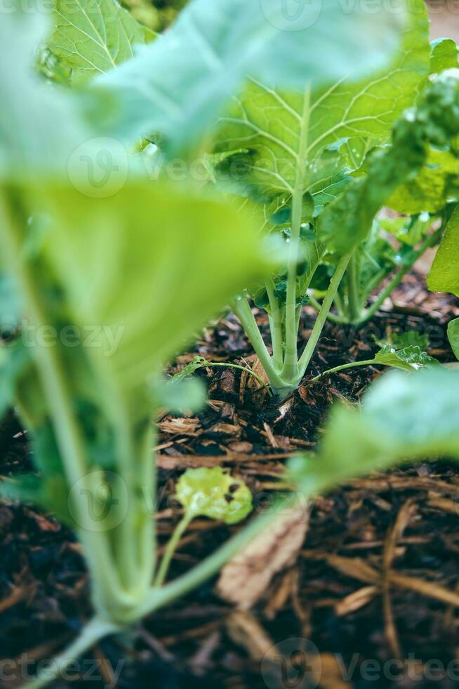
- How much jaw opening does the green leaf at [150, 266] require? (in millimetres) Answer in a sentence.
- The real-world width of the green leaf at [150, 266] is close to 79 millimetres.
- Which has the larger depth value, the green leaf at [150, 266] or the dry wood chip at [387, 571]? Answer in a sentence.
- Of the green leaf at [150, 266] and the dry wood chip at [387, 571], the more distant from the viewpoint is the dry wood chip.
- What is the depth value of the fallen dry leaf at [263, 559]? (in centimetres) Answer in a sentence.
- From where the picture was taken, the fallen dry leaf at [263, 559] is about 35.5 centimetres away.
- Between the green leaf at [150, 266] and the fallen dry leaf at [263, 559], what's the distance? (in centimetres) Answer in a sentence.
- The distance separating the green leaf at [150, 266] and the fallen dry leaf at [263, 559] is roughly 15.2 centimetres.
